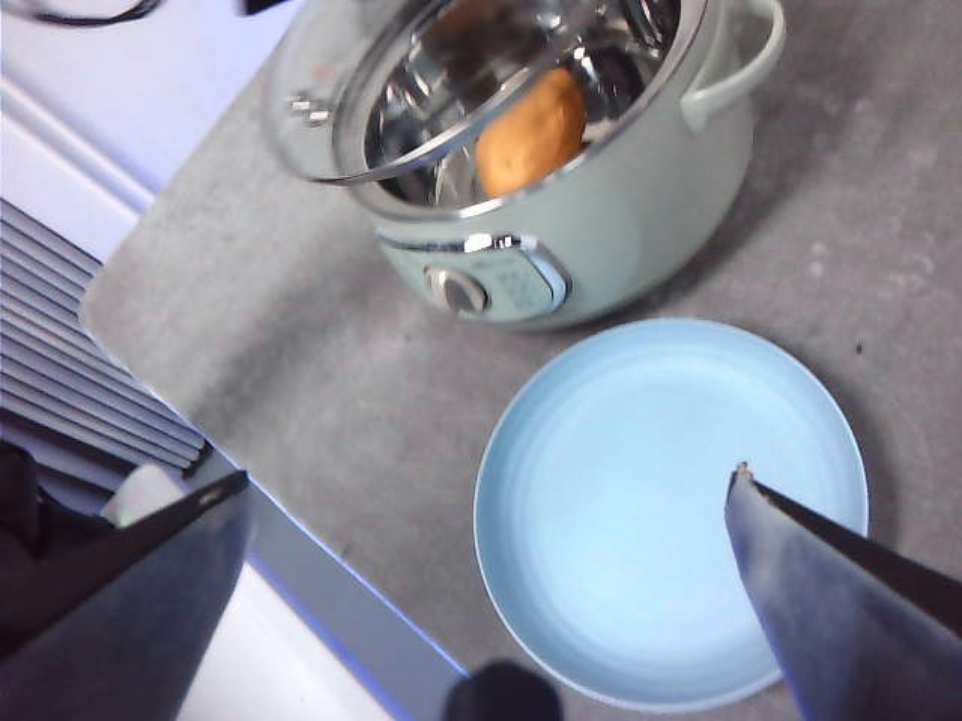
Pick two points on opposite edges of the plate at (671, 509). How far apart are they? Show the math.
True span ≈ 20.2 cm
Opposite edges: (560, 681), (766, 340)
Apparent span = sqrt((766 - 560)^2 + (681 - 340)^2) = 398 px
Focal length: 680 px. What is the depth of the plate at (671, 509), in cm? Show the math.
Depth = focal length * true span / apparent span = 680 * 20.2 / 398 = 34.5 cm
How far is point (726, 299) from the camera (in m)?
0.406
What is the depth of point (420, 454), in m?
0.459
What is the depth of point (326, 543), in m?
0.461
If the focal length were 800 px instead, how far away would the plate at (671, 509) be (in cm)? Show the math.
Depth = focal length * true span / apparent span = 800 * 20.2 / 398 = 40.6 cm
